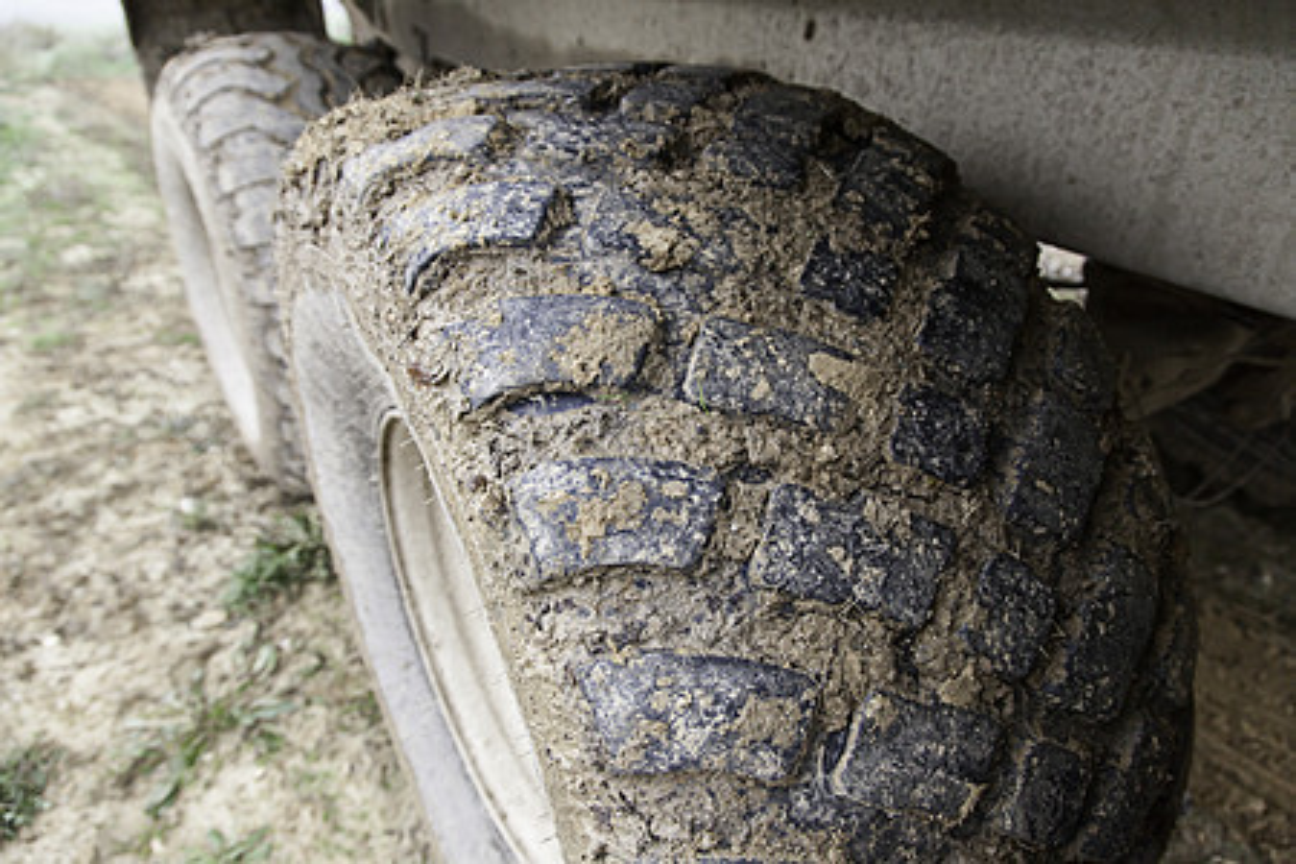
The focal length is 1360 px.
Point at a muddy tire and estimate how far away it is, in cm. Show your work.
Pixel: (234, 203)
Endpoints: (252, 36), (257, 462)
Size in pixels = √((257 - 252)² + (462 - 36)²) = 426 px
Real size ≈ 105.0 cm
Distance from the camera = focal length × real size / size in pixels = 1360 × 105.0 / 426 = 335.2 cm
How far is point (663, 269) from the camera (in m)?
1.903
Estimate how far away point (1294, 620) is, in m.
3.527
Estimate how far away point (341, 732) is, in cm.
300.3
